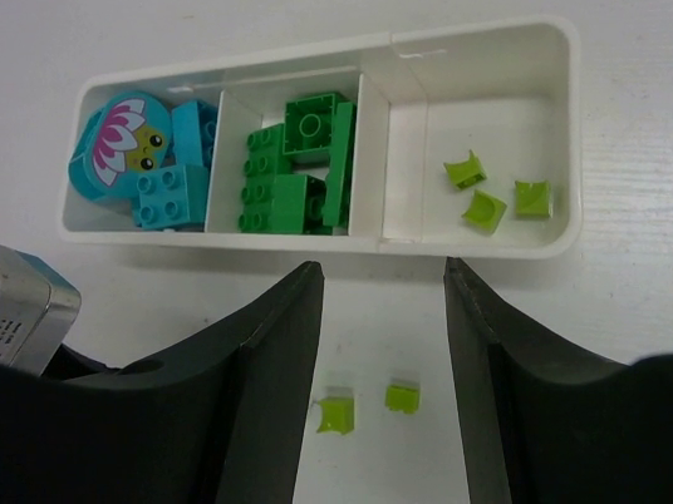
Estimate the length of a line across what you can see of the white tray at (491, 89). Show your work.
Actual span ≈ 9.7 cm
Edge pixels: (319, 43), (319, 250)
Span in the image = 250 − 43 = 207 px
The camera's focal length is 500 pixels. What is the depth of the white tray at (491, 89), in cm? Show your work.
Distance from the camera = focal length × actual span ÷ span in the image = 500 × 9.7 ÷ 207 = 23.4 cm
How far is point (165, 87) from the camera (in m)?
0.279
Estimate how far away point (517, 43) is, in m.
0.213
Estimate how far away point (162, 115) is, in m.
0.289
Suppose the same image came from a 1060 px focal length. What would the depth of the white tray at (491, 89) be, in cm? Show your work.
Distance from the camera = focal length × actual span ÷ span in the image = 1060 × 9.7 ÷ 207 = 49.7 cm
